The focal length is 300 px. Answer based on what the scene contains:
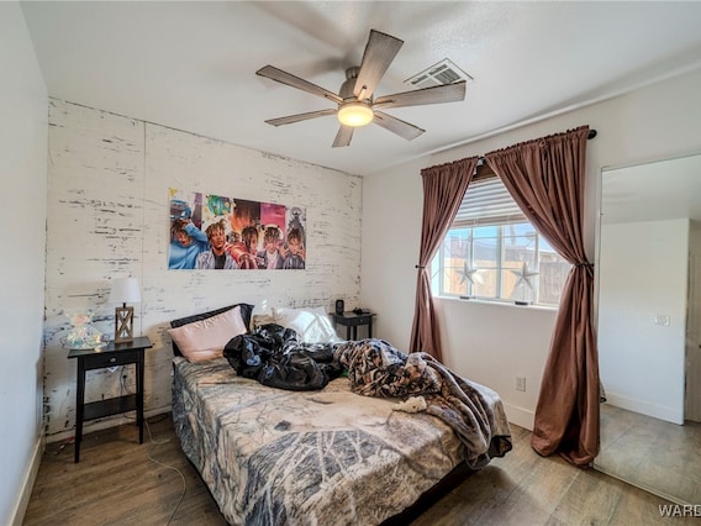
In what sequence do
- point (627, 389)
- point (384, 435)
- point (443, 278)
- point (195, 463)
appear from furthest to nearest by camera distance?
point (443, 278) > point (627, 389) > point (195, 463) > point (384, 435)

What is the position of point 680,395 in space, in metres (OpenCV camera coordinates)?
(2.16, 0.87, 2.15)

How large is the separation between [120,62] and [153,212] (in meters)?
1.22

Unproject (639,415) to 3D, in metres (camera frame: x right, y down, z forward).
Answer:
(2.05, 1.09, 2.31)

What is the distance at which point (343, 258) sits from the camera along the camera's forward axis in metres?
4.15

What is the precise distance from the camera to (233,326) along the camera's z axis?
2.85 metres

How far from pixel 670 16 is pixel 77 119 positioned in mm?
3860

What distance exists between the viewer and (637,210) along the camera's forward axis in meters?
2.29

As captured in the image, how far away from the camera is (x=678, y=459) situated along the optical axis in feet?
6.97

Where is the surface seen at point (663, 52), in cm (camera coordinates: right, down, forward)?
(181, -122, 189)

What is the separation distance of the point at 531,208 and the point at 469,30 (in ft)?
5.07

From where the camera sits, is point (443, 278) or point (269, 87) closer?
point (269, 87)

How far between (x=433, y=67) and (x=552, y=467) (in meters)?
2.85

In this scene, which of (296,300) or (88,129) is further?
(296,300)

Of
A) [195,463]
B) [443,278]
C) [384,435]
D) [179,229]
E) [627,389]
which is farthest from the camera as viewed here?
[443,278]

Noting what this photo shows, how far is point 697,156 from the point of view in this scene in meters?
2.05

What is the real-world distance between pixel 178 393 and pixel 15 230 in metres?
1.55

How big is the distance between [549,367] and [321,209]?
9.27ft

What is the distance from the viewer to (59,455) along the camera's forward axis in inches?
82.7

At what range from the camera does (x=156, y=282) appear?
2.70 metres

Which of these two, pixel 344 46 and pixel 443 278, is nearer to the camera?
pixel 344 46

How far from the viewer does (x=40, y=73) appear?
1883 millimetres

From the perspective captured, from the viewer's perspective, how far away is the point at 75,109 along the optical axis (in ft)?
7.60
